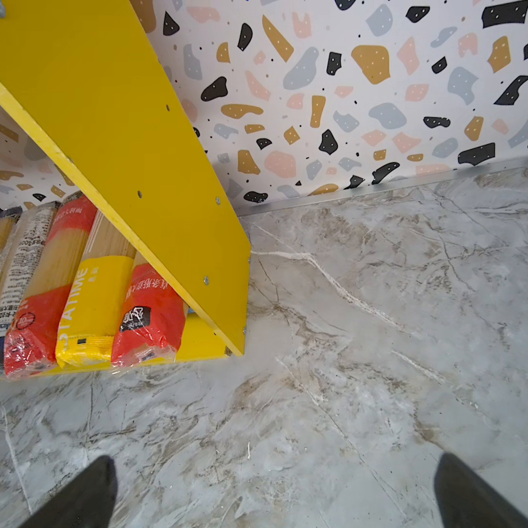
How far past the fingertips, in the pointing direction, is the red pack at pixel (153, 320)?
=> It's 21.5 centimeters.
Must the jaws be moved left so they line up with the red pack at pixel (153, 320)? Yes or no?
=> yes
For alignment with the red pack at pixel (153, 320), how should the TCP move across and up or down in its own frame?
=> The gripper should go 12.0 centimeters left and 8.8 centimeters down.
